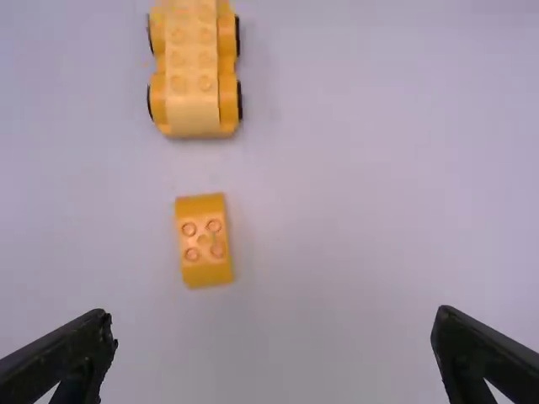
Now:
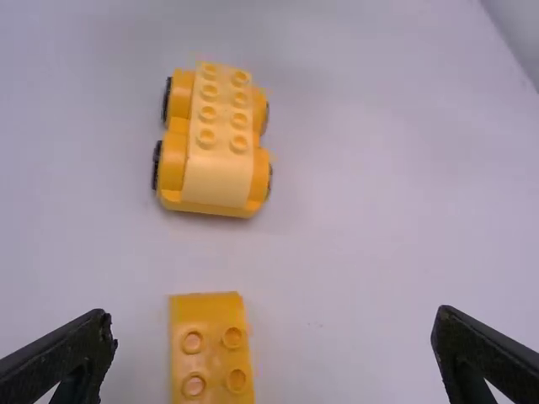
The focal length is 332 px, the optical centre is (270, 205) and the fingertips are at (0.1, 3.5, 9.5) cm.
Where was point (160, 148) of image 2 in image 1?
[149, 91]
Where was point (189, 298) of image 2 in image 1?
[185, 201]
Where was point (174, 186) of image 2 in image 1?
[164, 120]
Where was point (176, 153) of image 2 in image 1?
[159, 96]
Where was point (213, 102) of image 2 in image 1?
[181, 44]
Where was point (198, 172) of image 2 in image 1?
[175, 111]
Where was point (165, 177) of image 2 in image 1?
[156, 114]
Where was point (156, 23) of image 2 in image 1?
out of view
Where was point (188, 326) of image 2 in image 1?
[185, 219]
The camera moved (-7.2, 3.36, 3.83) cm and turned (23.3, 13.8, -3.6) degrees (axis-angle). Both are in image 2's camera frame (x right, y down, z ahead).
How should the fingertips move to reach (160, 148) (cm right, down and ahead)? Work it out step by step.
In image 1: (149, 91)
Lens distortion: small
Without the rotation = (149, 91) rotated by (-23.3, -13.8, 3.6) degrees = (62, 215)
Disparity in x = 62 - 160 = -98 px
Pixels from centre = 62 - 270 = -208 px
Depth = (focal length * move right - pixels from centre * move ahead) / disparity = (332 * (-7.2) - (-208) * 3.83) / (-98) = (-2390.4 - (-796.64)) / (-98) = -1593.76 / (-98) = 16.3 cm
Right of the camera = (x - centre x) * depth / focal length = (160 - 270) * 16.3 / 332 = -5.4 cm
Down from the camera = (y - centre y) * depth / focal length = (148 - 205) * 16.3 / 332 = -2.8 cm
From the fingertips = (right, down, depth) - fingertips = (-5.4, -2.8, 16.3) - (0.1, 3.5, 9.5) = (-5.5, -6.3, 6.8) cm
If I closed now, would that point be between the fingertips? no
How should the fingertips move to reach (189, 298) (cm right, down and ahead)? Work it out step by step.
In image 1: (185, 201)
Lens distortion: small
Without the rotation = (185, 201) rotated by (-23.3, -13.8, 3.6) degrees = (75, 342)
Disparity in x = 75 - 189 = -114 px
Pixels from centre = 75 - 270 = -195 px
Depth = (focal length * move right - pixels from centre * move ahead) / disparity = (332 * (-7.2) - (-195) * 3.83) / (-114) = (-2390.4 - (-746.85)) / (-114) = -1643.55 / (-114) = 14.4 cm
Right of the camera = (x - centre x) * depth / focal length = (189 - 270) * 14.4 / 332 = -3.5 cm
Down from the camera = (y - centre y) * depth / focal length = (298 - 205) * 14.4 / 332 = 4.0 cm
From the fingertips = (right, down, depth) - fingertips = (-3.5, 4.0, 14.4) - (0.1, 3.5, 9.5) = (-3.6, 0.5, 4.9) cm
If I closed now, would that point be between the fingertips? no
